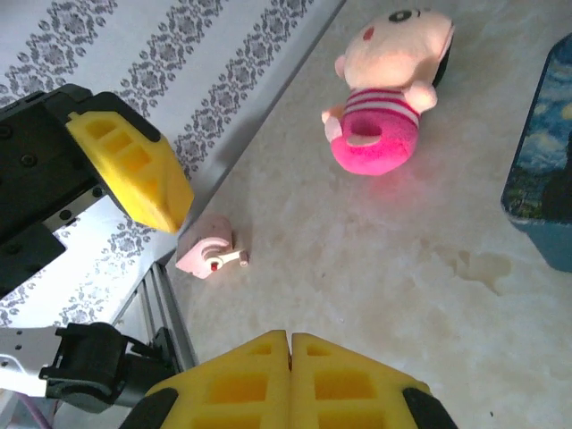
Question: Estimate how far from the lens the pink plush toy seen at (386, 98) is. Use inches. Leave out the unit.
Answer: 13.1

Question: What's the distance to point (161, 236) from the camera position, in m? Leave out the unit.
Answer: 0.736

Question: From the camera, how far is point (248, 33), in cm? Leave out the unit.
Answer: 68.2

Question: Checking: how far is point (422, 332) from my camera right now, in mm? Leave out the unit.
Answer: 267

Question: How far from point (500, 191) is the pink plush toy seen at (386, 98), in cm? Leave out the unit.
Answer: 13.2

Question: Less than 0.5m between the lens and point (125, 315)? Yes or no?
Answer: No.

